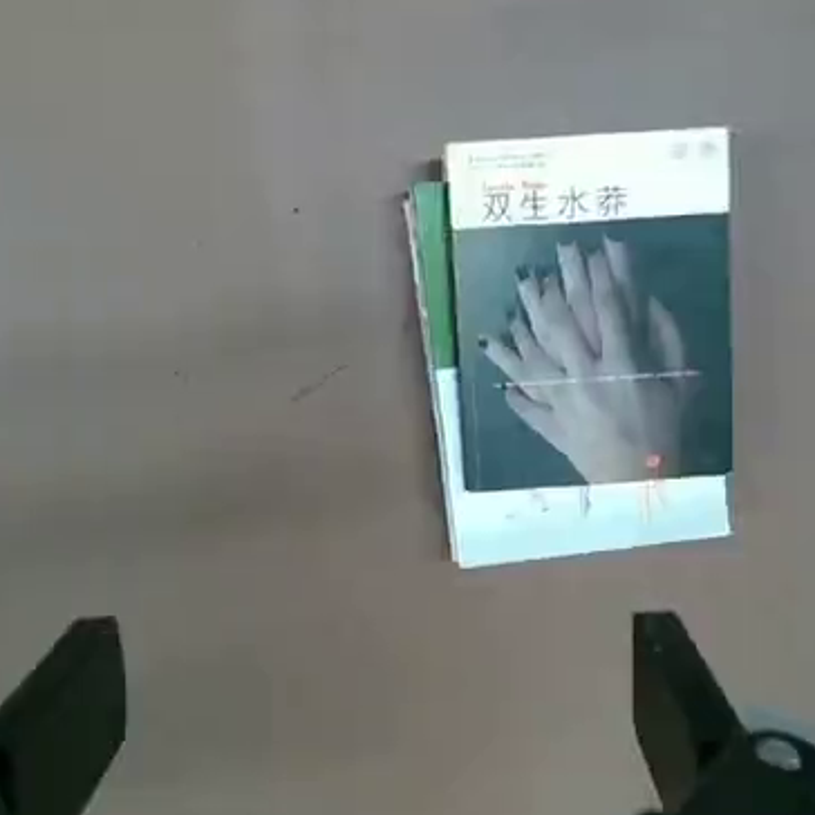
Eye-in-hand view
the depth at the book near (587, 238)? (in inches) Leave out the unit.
20.2
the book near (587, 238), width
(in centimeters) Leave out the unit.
16.4
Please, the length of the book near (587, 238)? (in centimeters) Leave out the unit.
23.0
